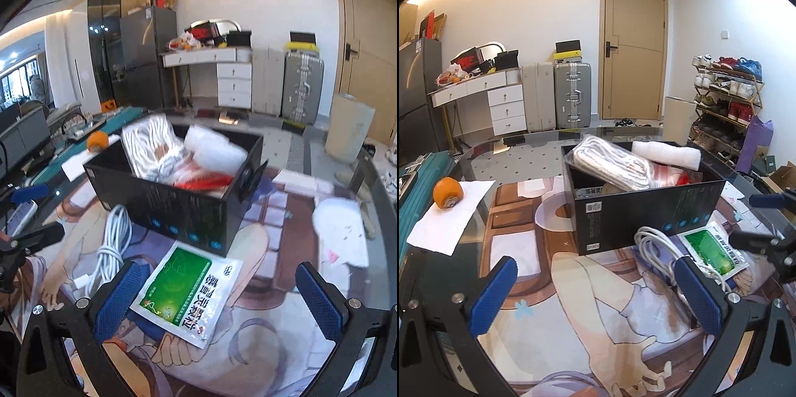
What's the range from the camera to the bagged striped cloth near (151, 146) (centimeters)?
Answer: Roughly 20.7 cm.
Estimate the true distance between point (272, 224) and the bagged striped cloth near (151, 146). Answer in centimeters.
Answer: Roughly 16.1 cm.
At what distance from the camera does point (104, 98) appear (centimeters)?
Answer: Roughly 239.2 cm.
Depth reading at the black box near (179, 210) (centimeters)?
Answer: Roughly 15.1 cm.
